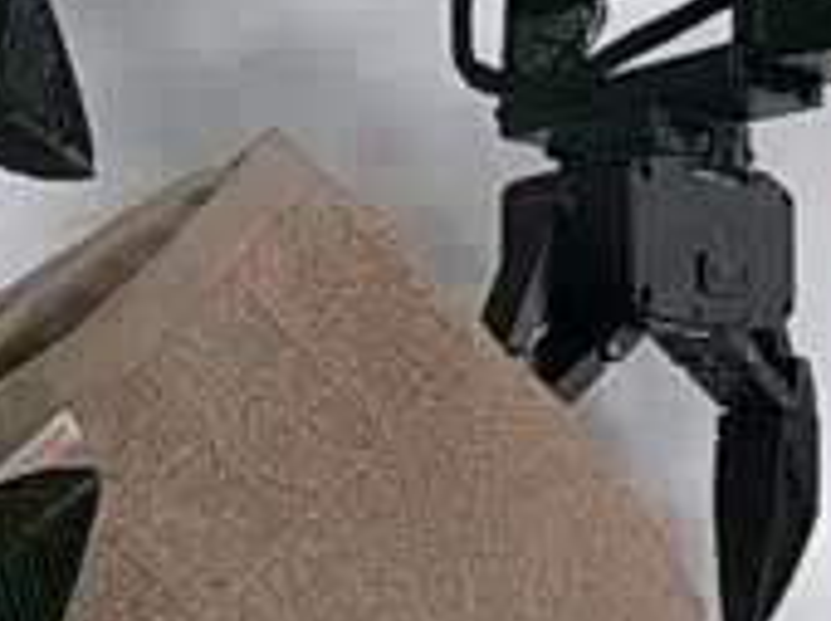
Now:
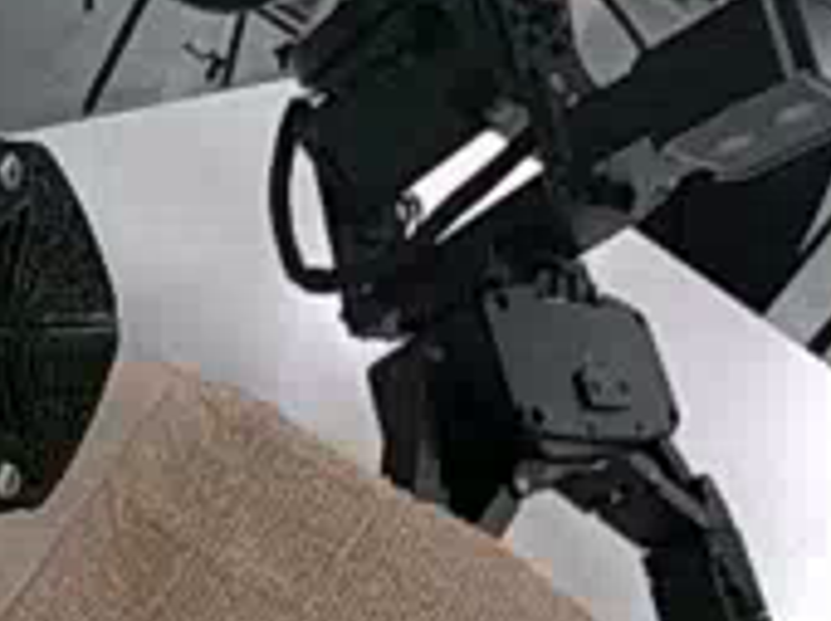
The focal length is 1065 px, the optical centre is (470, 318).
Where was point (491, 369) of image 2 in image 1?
[613, 244]
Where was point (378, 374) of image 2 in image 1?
[513, 196]
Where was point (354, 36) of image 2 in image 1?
out of view
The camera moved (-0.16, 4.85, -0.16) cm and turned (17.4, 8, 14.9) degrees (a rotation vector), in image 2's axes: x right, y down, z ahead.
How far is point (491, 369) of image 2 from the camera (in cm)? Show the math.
In image 1: (613, 244)
Lens distortion: small
Without the rotation = (613, 244) rotated by (-17.4, -8, -14.9) degrees = (484, 553)
Parallax in y = 553 - 369 = 184 px
Pixels from centre = 553 - 318 = 235 px
Depth = (focal length * move down - pixels from centre * move ahead) / parallax = (1065 * 4.85 - 235 * (-0.16)) / 184 = (5165.25 - (-37.6)) / 184 = 5202.85 / 184 = 28.3 cm
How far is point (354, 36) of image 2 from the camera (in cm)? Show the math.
In image 1: out of view, so can't triangulate
Depth: about 34.4 cm
